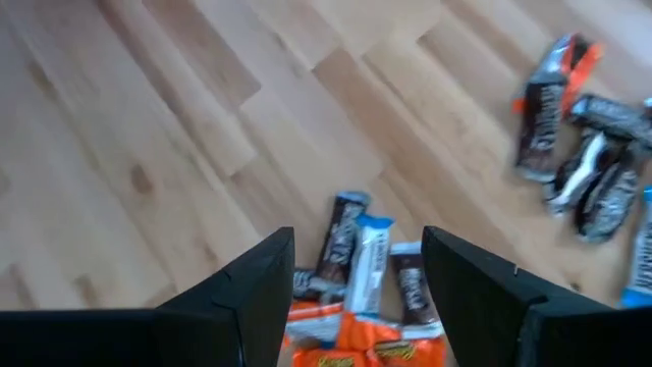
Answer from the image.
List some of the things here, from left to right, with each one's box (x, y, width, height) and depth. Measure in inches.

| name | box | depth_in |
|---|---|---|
| orange candy wrapper | [282, 302, 61, 46] | 10.5 |
| brown candy bar | [293, 268, 52, 37] | 11.0 |
| brown candy bar | [316, 192, 55, 93] | 10.8 |
| orange candy wrapper | [336, 312, 107, 39] | 10.1 |
| brown candy bar | [390, 242, 47, 82] | 10.7 |
| orange candy wrapper | [512, 34, 92, 81] | 10.5 |
| brown candy bar | [517, 73, 50, 109] | 10.4 |
| brown candy bar | [543, 127, 70, 88] | 10.2 |
| brown candy bar | [570, 94, 82, 54] | 10.1 |
| brown candy bar | [575, 142, 73, 101] | 10.0 |

